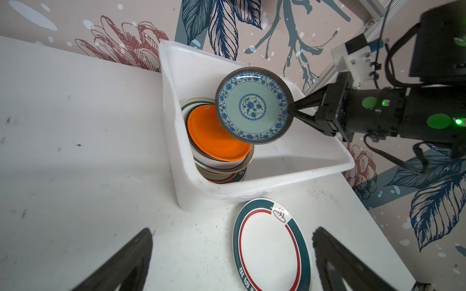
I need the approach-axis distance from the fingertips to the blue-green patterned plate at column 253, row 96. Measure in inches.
10 inches
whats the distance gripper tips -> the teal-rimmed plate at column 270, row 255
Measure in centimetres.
28 centimetres
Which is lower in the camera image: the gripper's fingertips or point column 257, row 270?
point column 257, row 270
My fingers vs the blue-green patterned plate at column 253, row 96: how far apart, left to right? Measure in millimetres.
46 millimetres to the right
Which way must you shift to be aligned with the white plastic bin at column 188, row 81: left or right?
left
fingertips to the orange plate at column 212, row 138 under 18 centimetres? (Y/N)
N
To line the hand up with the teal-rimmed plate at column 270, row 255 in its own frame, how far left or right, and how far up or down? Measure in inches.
3 inches to the right, 9 inches down
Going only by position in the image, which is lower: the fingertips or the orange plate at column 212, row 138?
the fingertips
